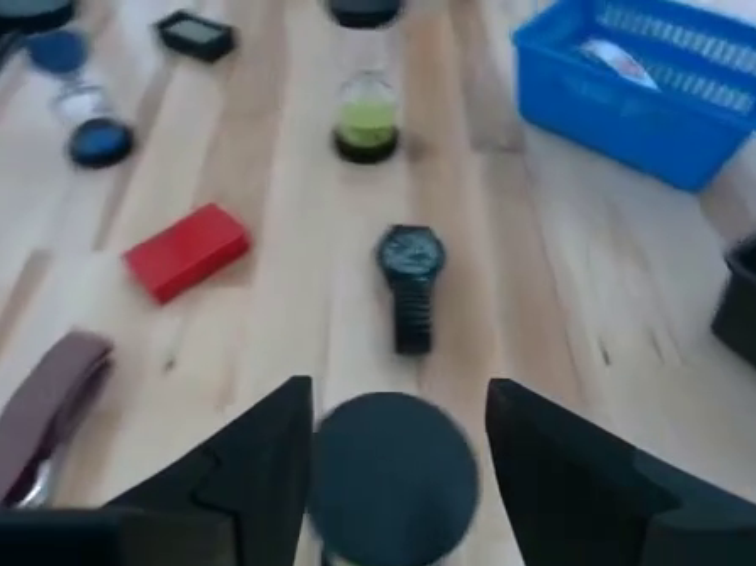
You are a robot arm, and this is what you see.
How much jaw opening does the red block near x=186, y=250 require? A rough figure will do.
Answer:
Approximately 4 cm.
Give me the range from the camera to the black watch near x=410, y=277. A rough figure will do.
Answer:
Approximately 28 cm.
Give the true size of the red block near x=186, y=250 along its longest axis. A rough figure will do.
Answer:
Approximately 6 cm.
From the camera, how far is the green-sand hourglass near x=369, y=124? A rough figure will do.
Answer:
Approximately 34 cm.
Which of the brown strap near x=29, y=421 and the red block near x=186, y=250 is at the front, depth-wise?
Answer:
The brown strap.
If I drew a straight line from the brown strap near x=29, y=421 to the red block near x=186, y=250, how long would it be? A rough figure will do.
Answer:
Approximately 11 cm.
